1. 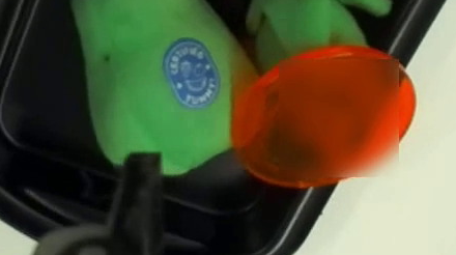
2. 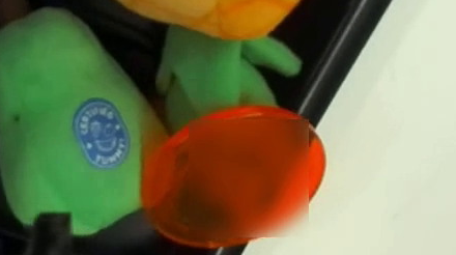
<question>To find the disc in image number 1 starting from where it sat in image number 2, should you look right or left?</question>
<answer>Right.</answer>
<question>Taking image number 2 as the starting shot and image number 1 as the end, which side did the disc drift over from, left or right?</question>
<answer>Left.</answer>
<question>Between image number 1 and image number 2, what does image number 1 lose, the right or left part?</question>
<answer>Right.</answer>
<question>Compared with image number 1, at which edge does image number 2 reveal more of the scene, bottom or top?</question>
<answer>Top.</answer>
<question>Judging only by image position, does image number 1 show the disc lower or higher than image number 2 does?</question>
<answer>Higher.</answer>
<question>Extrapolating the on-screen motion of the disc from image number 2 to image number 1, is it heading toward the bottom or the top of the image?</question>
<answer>The top.</answer>
